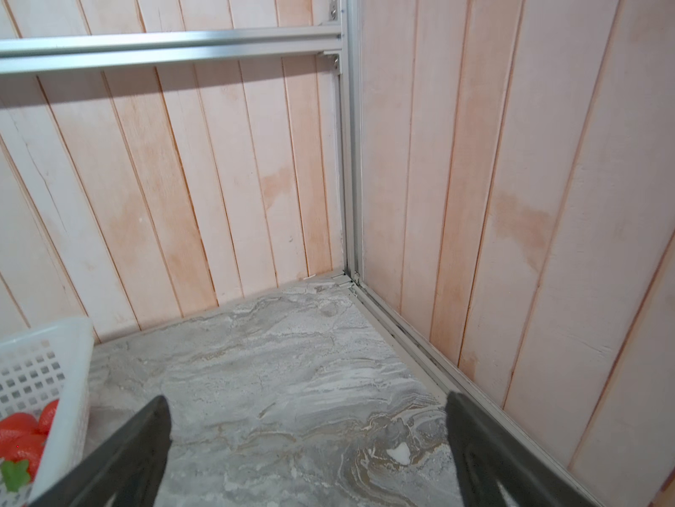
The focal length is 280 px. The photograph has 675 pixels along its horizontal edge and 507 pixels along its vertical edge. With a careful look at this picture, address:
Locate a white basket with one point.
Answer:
(9, 377)

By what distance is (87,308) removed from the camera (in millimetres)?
430

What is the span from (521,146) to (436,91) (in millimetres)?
124

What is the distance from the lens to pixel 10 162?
1.107ft

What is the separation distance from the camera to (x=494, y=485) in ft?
0.274

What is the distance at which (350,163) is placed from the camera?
509mm

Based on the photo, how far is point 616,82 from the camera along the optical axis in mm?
217

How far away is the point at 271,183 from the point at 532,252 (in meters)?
0.381

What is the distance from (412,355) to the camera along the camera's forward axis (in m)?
0.422

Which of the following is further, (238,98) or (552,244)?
(238,98)

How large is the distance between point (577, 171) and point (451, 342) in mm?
254

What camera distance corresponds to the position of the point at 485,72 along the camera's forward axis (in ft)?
0.959

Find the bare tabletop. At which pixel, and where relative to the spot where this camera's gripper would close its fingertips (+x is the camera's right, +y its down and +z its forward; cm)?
(272, 334), offset (-9.6, 6.9, 34.4)

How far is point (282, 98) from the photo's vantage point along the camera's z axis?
45.2cm

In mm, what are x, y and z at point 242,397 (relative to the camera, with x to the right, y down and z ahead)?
(-120, 167, 346)

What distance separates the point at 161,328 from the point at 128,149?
0.273 m

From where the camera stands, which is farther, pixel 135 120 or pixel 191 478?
pixel 135 120

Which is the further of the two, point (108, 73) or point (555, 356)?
point (108, 73)

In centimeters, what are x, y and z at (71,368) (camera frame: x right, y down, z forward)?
(-26.0, 10.5, 25.3)
